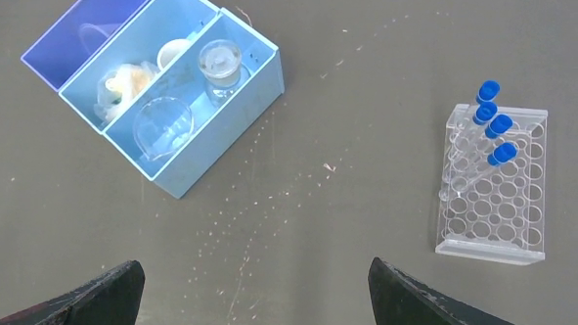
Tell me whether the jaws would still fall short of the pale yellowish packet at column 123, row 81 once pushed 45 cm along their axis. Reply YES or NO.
NO.
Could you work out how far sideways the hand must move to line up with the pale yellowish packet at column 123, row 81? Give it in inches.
Roughly 5.8 in left for the pale yellowish packet at column 123, row 81.
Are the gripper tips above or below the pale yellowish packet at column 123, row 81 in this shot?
The gripper tips appear below the pale yellowish packet at column 123, row 81 in the shot.
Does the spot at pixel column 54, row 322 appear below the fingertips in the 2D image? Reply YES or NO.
YES.
